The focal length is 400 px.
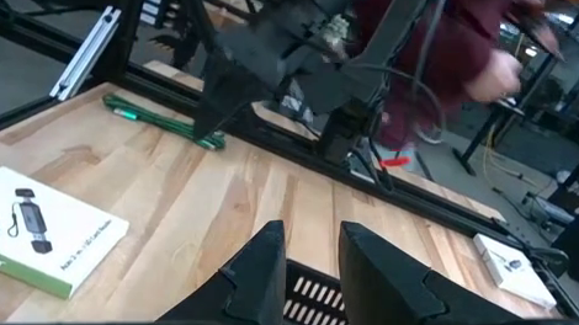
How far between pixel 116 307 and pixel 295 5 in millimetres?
274

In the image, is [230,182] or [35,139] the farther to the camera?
[230,182]

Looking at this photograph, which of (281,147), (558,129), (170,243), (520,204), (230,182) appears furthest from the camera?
(558,129)

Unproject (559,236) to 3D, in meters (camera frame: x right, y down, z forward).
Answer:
(2.159, 0.597, 3.206)

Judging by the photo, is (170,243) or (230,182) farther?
(230,182)

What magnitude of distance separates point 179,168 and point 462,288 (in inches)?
17.17

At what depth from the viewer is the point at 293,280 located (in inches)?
12.67

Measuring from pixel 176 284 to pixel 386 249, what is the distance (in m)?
0.27

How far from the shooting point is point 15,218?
290 mm

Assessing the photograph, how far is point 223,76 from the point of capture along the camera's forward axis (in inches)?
13.22

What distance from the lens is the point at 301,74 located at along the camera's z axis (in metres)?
0.37

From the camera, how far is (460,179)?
144.52 inches

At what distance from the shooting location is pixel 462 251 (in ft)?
1.96

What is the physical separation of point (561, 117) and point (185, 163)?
4.60 m

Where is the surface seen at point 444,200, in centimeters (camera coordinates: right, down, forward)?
(27.2, 6.7, 71.1)

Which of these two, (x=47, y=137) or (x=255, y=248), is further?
(x=47, y=137)

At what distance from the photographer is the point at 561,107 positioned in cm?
405.9

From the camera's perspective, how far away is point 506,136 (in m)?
4.26

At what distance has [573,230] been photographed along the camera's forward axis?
3.10 m

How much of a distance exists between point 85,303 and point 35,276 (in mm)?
38

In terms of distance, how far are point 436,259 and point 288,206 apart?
218 millimetres

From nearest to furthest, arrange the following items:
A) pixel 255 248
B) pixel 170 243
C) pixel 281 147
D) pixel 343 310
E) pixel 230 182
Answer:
pixel 255 248, pixel 343 310, pixel 170 243, pixel 230 182, pixel 281 147

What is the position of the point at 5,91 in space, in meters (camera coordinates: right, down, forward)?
(-1.432, -0.357, 1.986)
